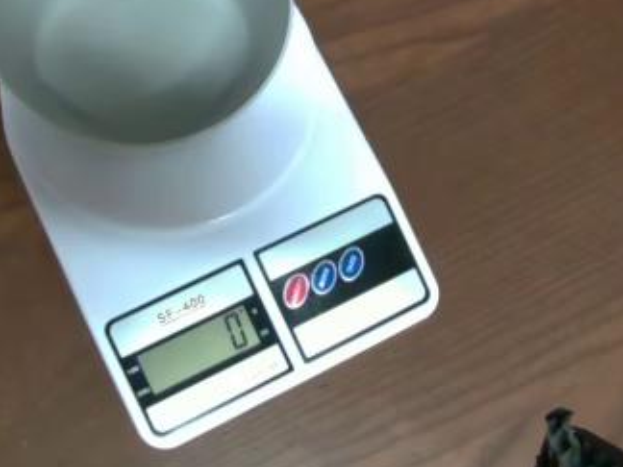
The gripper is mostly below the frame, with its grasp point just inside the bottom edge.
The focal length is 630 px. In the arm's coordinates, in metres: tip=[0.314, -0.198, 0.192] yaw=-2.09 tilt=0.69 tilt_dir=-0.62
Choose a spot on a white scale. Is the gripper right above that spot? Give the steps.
White scale: pixel (368, 327)
Going straight down, the gripper lands at: (206, 412)
Error right in the image ≈ 0.074 m
Error up in the image ≈ 0.039 m
Image right, in the arm's axes = (cos(yaw), sin(yaw)) = (cos(-2.09), sin(-2.09)) = (-0.496, -0.868)
Image up, in the arm's axes = (-sin(yaw), cos(yaw)) = (0.868, -0.496)
Move = error right × image right + error up × image up = 0.074 × (-0.496, -0.868) + 0.039 × (0.868, -0.496) = (-0.003, -0.084) m
New position = tip + move = (0.314, -0.198) + (-0.003, -0.084) = (0.311, -0.282) m
Distance to move = √((-0.003)² + (-0.084)²) = 0.084 m
Lined up (within 0.02 m)? 0.084 ≥ 0.02, so no
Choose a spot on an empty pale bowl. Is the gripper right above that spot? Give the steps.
Empty pale bowl: pixel (131, 20)
Going straight down, the gripper lands at: (206, 412)
Error right in the image ≈ -0.039 m
Error up in the image ≈ 0.170 m
Image right, in the arm's axes = (cos(yaw), sin(yaw)) = (cos(-2.09), sin(-2.09)) = (-0.496, -0.868)
Image up, in the arm's axes = (-sin(yaw), cos(yaw)) = (0.868, -0.496)
Move = error right × image right + error up × image up = -0.039 × (-0.496, -0.868) + 0.170 × (0.868, -0.496) = (0.167, -0.050) m
New position = tip + move = (0.314, -0.198) + (0.167, -0.050) = (0.481, -0.248) m
Distance to move = √(0.167² + (-0.050)²) = 0.174 m
Lined up (within 0.02 m)? 0.174 ≥ 0.02, so no
